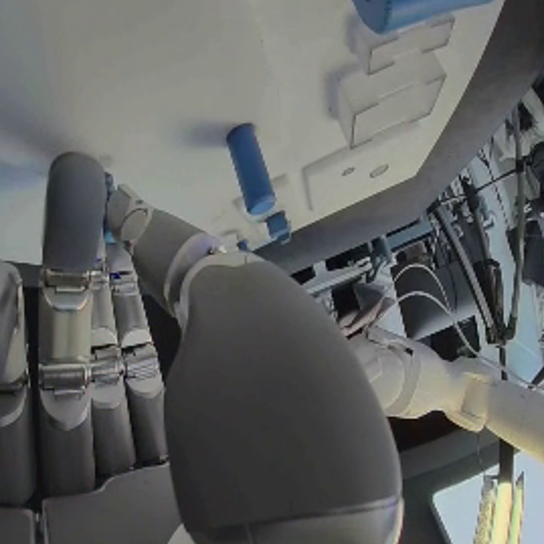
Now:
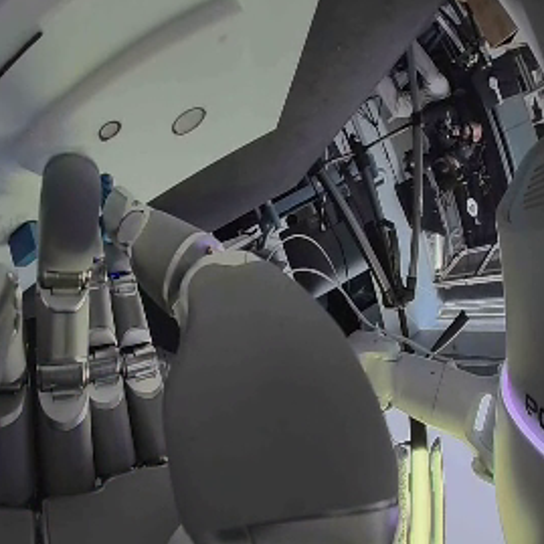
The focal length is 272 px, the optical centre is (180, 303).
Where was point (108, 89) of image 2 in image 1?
[357, 151]
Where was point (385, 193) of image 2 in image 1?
[495, 236]
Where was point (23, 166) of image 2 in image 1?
[303, 178]
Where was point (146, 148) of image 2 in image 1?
[352, 182]
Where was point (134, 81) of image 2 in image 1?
[367, 149]
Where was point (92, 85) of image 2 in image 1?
[353, 148]
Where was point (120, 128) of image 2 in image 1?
[350, 169]
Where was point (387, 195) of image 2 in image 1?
[497, 238]
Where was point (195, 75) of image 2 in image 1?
[389, 148]
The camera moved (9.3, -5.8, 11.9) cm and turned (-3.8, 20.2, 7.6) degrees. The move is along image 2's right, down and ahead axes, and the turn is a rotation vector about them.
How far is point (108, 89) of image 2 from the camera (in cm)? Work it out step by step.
In image 1: (357, 151)
Lens distortion: too large to triangulate
Depth by eye ≈ 10.0 cm
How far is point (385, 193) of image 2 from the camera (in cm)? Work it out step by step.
In image 1: (495, 236)
Lens distortion: too large to triangulate
Depth by eye ≈ 243.0 cm
